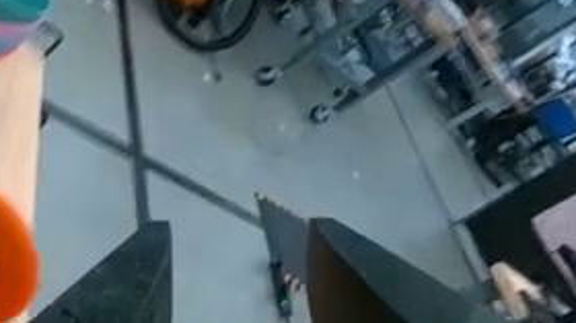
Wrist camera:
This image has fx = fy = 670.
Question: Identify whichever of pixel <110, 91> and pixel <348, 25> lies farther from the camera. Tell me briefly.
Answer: I'd go with pixel <348, 25>.

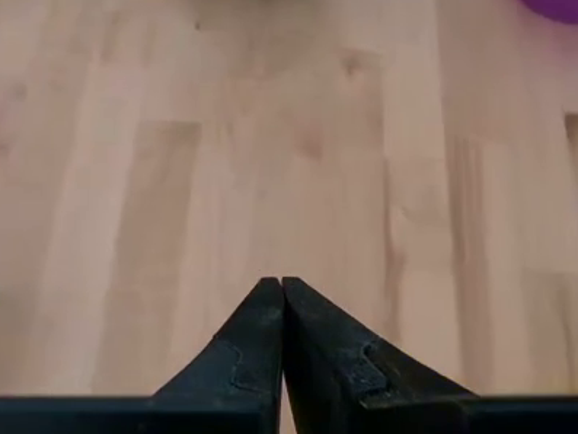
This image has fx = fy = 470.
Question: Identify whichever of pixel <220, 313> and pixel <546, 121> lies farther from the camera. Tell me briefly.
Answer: I'd go with pixel <546, 121>.

